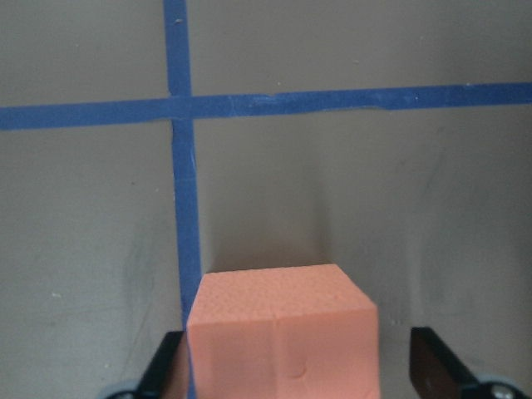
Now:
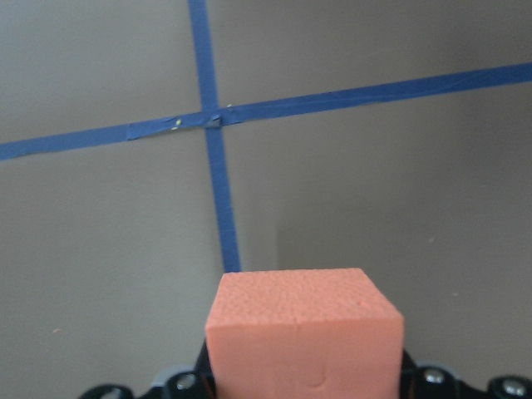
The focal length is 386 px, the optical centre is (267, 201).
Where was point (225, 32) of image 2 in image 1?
out of view
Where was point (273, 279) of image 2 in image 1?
moved
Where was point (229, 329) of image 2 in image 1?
moved
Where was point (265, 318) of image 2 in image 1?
moved
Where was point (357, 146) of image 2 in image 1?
out of view
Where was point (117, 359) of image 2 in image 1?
out of view
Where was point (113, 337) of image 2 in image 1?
out of view
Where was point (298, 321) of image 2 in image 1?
moved
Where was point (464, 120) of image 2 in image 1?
out of view
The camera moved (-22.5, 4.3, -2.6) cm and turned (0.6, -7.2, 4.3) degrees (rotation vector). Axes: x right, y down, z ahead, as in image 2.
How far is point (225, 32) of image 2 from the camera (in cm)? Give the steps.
Same point in image 1: out of view, so can't triangulate
Depth ≈ 21.7 cm
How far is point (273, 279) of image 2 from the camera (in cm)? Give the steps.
Same point in image 1: it moved, so can't triangulate
Depth ≈ 15.1 cm
